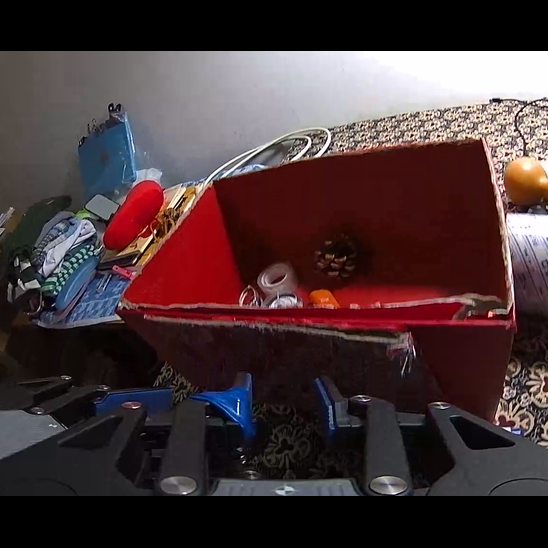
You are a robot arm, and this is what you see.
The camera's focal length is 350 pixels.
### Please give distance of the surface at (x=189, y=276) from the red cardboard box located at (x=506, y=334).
28.4 cm.

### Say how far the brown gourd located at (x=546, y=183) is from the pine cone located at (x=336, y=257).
23.4 cm.

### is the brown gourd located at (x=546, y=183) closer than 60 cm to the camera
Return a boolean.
True

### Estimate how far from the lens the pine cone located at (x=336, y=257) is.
33.7 cm.

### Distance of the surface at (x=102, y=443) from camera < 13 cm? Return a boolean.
True

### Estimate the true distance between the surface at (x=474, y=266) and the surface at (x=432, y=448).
26.7 cm.

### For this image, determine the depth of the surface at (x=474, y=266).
29.0 cm.

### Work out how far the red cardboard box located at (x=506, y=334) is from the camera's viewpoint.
12.8 cm.

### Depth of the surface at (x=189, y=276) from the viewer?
34.5 cm.

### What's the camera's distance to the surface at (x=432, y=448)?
7.1 cm.

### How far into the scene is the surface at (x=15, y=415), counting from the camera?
11.6 cm.

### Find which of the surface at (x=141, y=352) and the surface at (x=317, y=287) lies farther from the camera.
The surface at (x=141, y=352).

